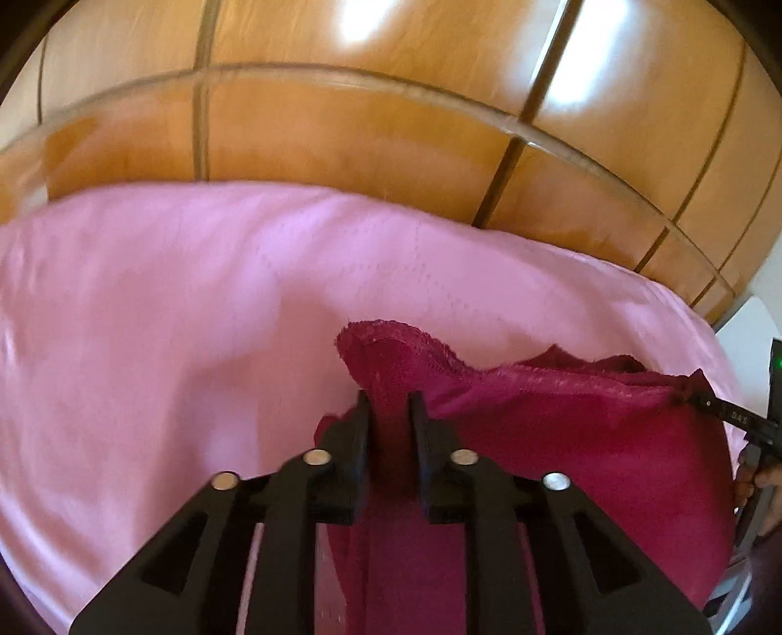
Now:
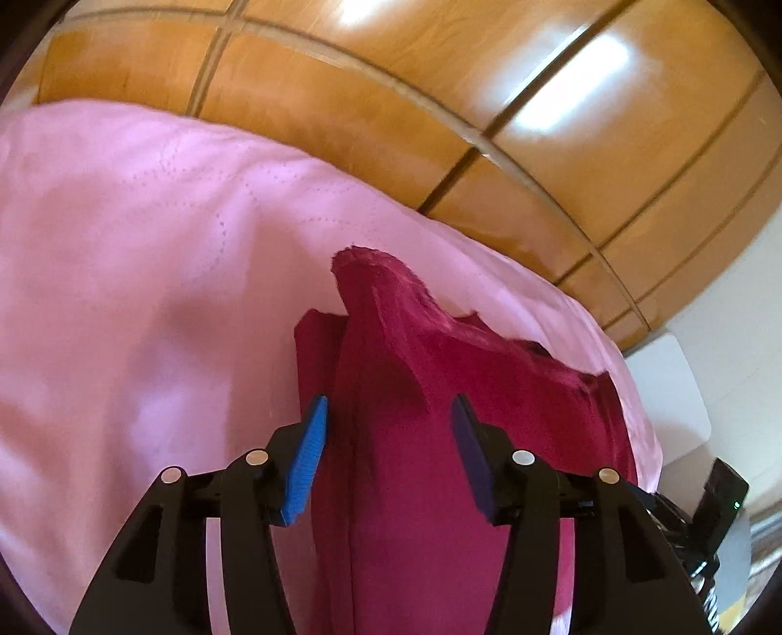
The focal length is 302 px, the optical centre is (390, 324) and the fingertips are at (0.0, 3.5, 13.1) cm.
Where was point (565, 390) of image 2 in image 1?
[660, 408]
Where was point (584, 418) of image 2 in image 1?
[681, 432]
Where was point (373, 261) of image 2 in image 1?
[375, 336]
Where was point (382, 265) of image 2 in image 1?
[388, 338]
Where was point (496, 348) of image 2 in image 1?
[576, 387]
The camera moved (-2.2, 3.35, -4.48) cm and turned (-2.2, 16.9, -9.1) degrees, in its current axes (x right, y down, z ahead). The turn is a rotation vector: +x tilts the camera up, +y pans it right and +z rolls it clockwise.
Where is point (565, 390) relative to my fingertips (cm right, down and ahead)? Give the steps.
Same point in image 1: (660, 408)
Lens distortion: too large to triangulate
Depth by eye ~ 27.1 cm
Right of the camera ~ 18.2 cm
Down from the camera ~ 6.8 cm
From the fingertips = (right, down, depth) - fingertips = (18.2, 6.8, 27.1) - (0.0, 3.5, 13.1) = (18.2, 3.3, 14.0) cm
Between the fingers? no
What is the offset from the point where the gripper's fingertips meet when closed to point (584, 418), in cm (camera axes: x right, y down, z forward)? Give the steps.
Same point in image 1: (681, 432)
Lens distortion: too large to triangulate
Depth by eye ~ 27.2 cm
Right of the camera ~ 21.5 cm
Down from the camera ~ 10.4 cm
From the fingertips = (right, down, depth) - fingertips = (21.5, 10.4, 27.2) - (0.0, 3.5, 13.1) = (21.5, 6.9, 14.1) cm
Between the fingers? no
